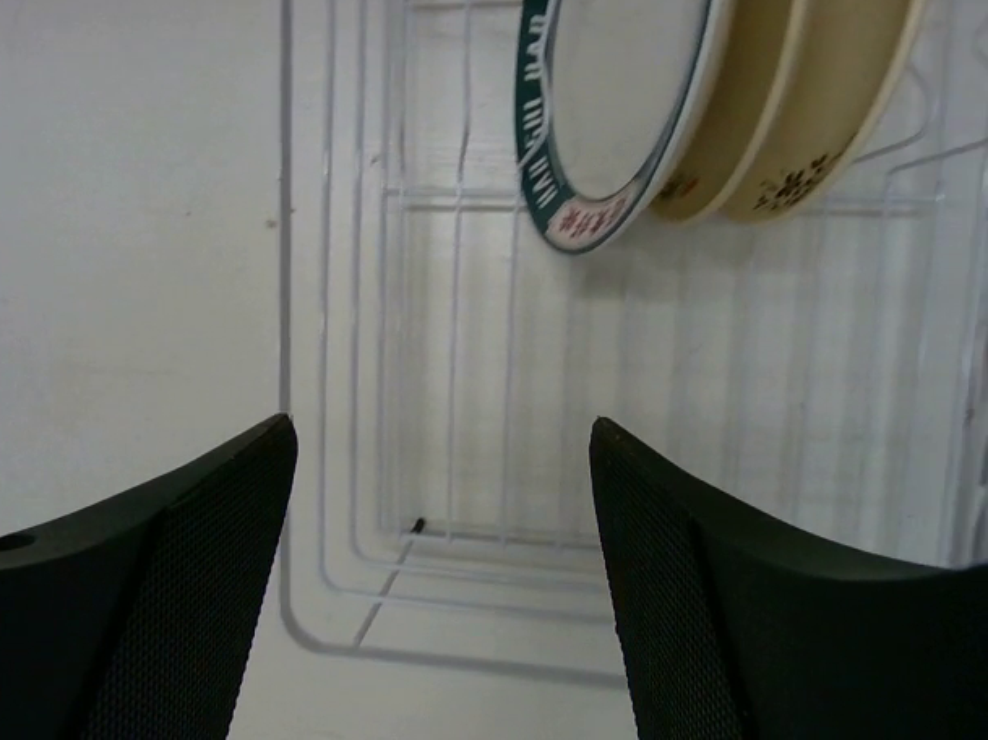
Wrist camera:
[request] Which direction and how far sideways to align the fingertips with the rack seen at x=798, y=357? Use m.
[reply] 0.18 meters right
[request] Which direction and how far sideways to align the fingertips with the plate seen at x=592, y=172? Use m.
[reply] 0.06 meters right
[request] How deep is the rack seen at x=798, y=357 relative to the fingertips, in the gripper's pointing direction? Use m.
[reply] Approx. 0.14 meters
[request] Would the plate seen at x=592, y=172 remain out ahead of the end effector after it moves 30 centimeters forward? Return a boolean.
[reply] False
